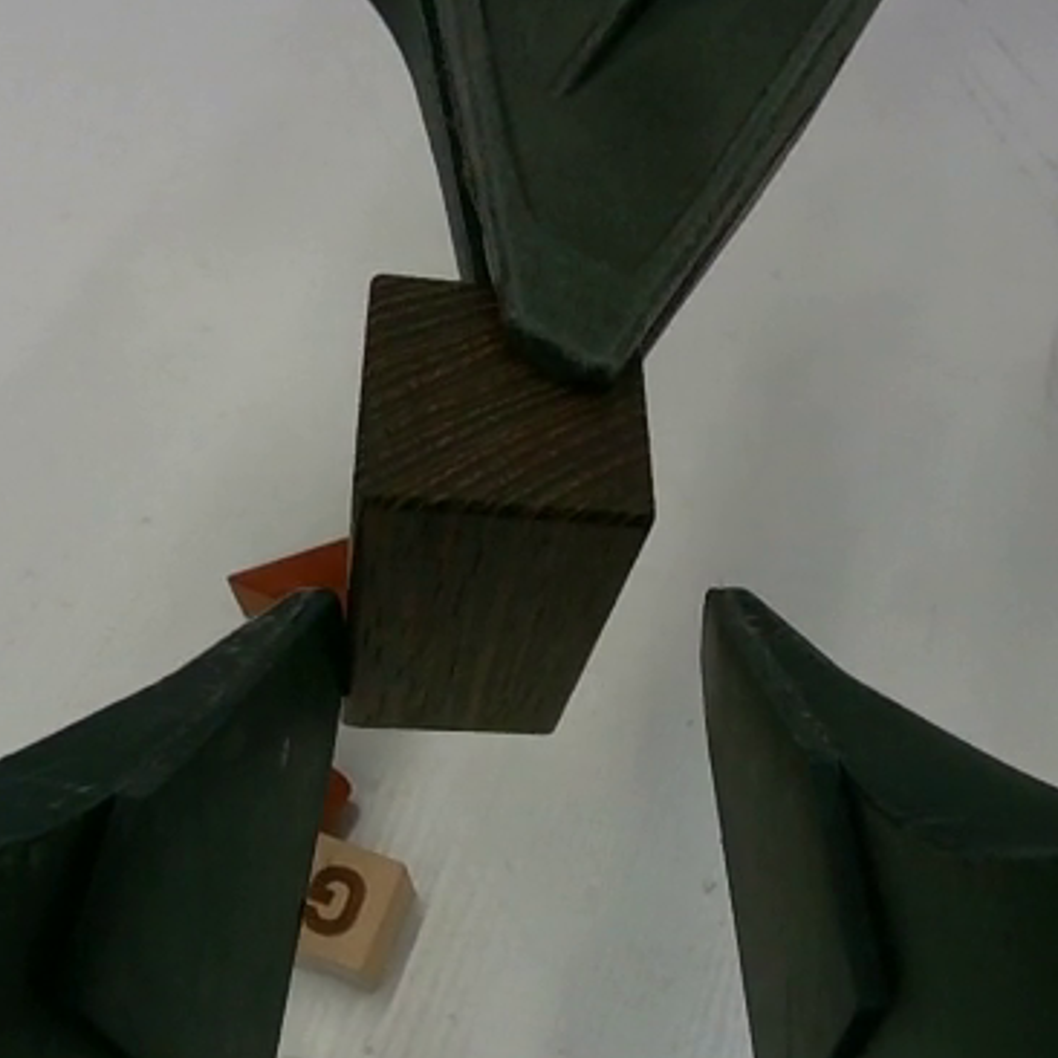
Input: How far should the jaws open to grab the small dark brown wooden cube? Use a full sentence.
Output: The small dark brown wooden cube measures 3.0 centimetres across.
